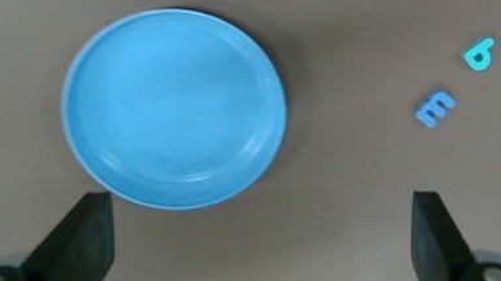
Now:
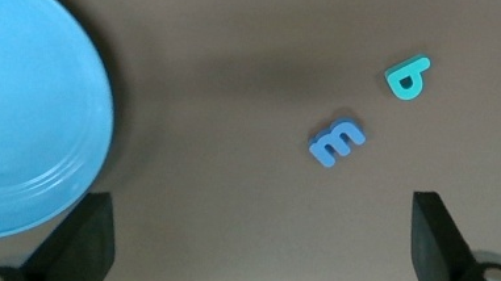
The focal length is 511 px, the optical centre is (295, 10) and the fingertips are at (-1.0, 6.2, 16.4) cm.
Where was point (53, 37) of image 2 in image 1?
[235, 58]
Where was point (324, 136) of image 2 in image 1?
[425, 104]
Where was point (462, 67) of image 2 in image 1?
out of view
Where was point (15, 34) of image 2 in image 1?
[211, 61]
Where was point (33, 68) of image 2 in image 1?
[224, 82]
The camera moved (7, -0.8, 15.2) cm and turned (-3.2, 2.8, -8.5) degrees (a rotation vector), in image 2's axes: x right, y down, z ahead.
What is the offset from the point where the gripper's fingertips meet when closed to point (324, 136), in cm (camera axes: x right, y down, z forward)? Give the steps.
Match in image 1: (425, 104)
Lens distortion: small
Without the rotation = (425, 104) rotated by (3.2, -2.8, 8.5) degrees = (385, 90)
Disparity in x = 385 − 324 = 61 px
Pixels from centre = 385 − 295 = 90 px
Depth = (focal length × move right − pixels from centre × move ahead) ÷ disparity = (511 × 7 − 90 × 15.2) ÷ 61 = (3577 − 1368) ÷ 61 = 2209 ÷ 61 = 36.2 cm
Right of the camera = (x − centre x) × depth ÷ focal length = (324 − 295) × 36.2 ÷ 511 = 2.1 cm
Down from the camera = (y − centre y) × depth ÷ focal length = (136 − 10) × 36.2 ÷ 511 = 8.9 cm
From the fingertips = (right, down, depth) − fingertips = (2.1, 8.9, 36.2) − (-1.0, 6.2, 16.4) = (3.1, 2.7, 19.8) cm
Would the fingertips close on that exact spot? no
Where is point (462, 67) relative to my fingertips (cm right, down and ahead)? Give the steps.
Match in image 1: out of view, so can't triangulate
Estimated depth ≈ 35.8 cm
Right of the camera = (x − centre x) × depth ÷ focal length = (462 − 295) × 35.8 ÷ 511 = 11.7 cm
Down from the camera = (y − centre y) × depth ÷ focal length = (67 − 10) × 35.8 ÷ 511 = 4.0 cm
From the fingertips = (right, down, depth) − fingertips = (11.7, 4.0, 35.8) − (-1.0, 6.2, 16.4) = (12.7, -2.2, 19.4) cm
Would the fingertips close on that exact spot? no
